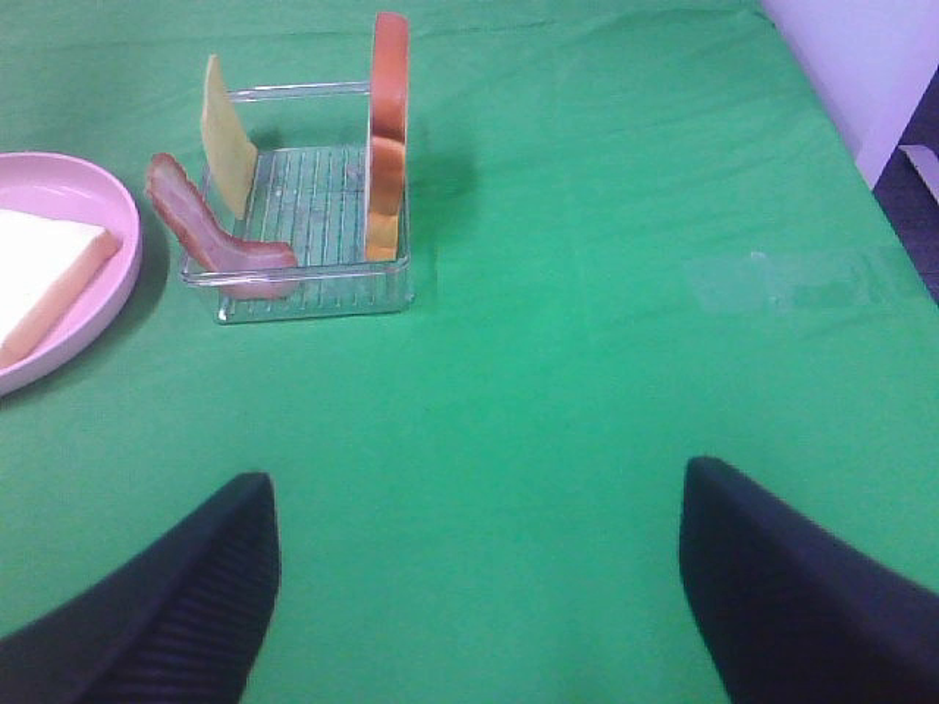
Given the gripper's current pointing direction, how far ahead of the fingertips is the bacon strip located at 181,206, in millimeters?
about 325 millimeters
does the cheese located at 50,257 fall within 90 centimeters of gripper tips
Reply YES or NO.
YES
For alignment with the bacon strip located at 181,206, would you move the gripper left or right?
left
